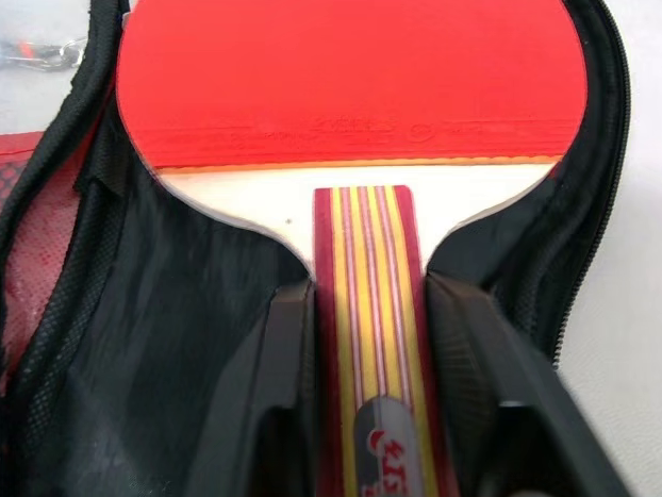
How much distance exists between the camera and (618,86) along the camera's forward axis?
0.158 meters

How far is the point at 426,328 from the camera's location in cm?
8.4

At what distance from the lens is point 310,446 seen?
0.063m

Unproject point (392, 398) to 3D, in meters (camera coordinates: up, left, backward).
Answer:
(-0.027, -0.011, -0.075)

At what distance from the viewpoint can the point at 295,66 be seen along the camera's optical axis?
119mm

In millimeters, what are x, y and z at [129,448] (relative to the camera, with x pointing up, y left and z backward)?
(-48, 49, -100)

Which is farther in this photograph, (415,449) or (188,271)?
(188,271)

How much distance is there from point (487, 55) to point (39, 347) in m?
0.146

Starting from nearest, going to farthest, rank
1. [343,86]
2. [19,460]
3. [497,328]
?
1. [497,328]
2. [19,460]
3. [343,86]

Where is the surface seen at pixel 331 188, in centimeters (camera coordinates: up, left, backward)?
(1.5, 0.0, -10.6)

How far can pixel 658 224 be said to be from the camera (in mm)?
141

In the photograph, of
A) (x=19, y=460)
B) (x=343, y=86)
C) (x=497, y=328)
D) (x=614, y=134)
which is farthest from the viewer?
(x=614, y=134)

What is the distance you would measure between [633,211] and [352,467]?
13.3cm

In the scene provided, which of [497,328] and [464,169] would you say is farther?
[464,169]

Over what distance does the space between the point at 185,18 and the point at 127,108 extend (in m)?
0.033

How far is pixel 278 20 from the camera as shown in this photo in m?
0.123

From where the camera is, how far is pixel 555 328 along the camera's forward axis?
0.120 metres

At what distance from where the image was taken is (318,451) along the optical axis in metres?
0.071

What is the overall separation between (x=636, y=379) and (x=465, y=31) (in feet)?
0.368

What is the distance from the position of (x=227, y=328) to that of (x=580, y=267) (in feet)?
0.356

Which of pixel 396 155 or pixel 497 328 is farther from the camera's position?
pixel 396 155

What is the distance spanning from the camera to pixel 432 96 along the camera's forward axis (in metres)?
0.119

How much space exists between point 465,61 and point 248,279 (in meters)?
0.089
